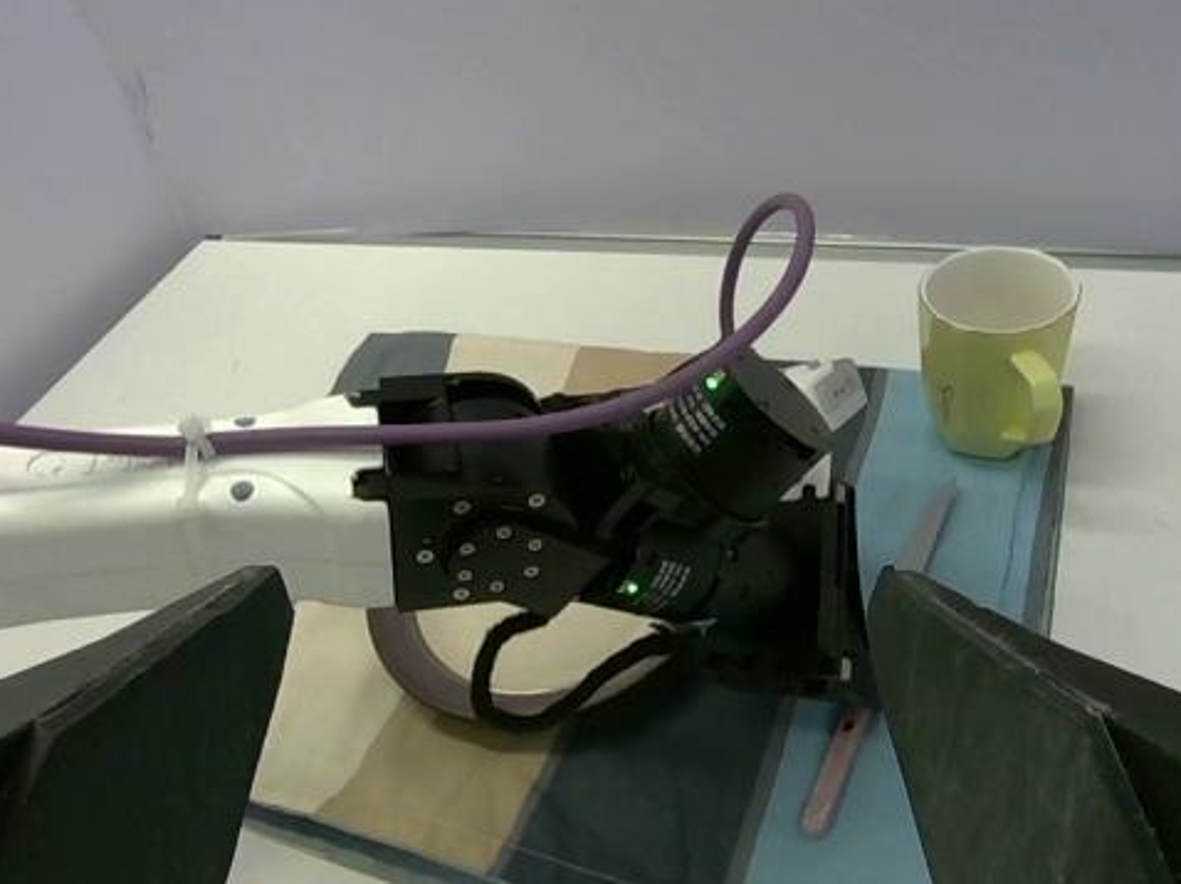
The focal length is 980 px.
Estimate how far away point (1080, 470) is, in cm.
57.7
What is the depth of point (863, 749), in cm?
48.1
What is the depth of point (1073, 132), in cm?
67.9
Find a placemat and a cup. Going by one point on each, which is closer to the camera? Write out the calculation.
Placemat: at (633, 833), depth ≈ 47.6 cm
Cup: at (1001, 304), depth ≈ 56.3 cm
Comparison: 47.6 < 56.3
Closer: placemat
